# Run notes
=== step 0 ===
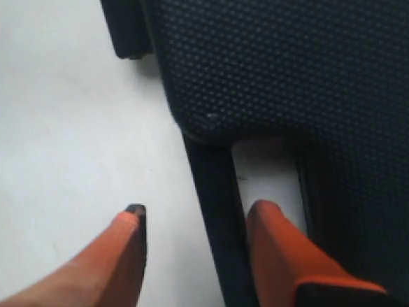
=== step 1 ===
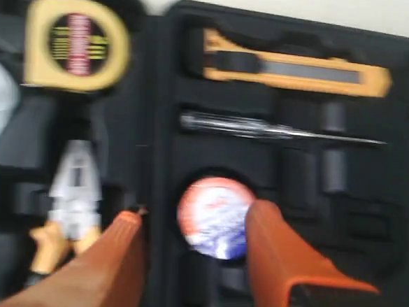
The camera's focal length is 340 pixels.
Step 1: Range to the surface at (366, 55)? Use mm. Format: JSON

{"answer_mm": 240}

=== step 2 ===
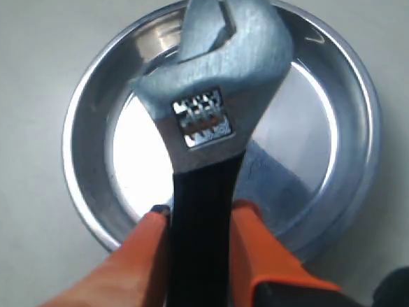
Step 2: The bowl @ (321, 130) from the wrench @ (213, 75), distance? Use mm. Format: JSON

{"answer_mm": 191}

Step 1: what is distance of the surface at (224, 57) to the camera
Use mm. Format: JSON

{"answer_mm": 219}

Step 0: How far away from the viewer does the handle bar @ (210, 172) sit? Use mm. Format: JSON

{"answer_mm": 118}

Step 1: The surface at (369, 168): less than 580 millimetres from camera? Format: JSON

{"answer": true}

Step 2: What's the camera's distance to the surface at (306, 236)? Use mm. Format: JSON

{"answer_mm": 225}

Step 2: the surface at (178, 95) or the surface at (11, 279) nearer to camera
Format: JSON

{"answer": "surface at (178, 95)"}

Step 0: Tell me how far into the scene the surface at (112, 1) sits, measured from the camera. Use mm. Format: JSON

{"answer_mm": 117}

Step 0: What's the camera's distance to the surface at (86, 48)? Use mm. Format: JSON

{"answer_mm": 144}

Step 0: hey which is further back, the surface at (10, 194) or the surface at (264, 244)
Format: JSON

{"answer": "surface at (10, 194)"}

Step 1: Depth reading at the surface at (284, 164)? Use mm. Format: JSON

{"answer_mm": 229}

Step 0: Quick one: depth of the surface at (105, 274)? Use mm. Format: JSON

{"answer_mm": 75}

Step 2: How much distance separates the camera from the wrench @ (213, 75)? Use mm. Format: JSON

{"answer_mm": 97}

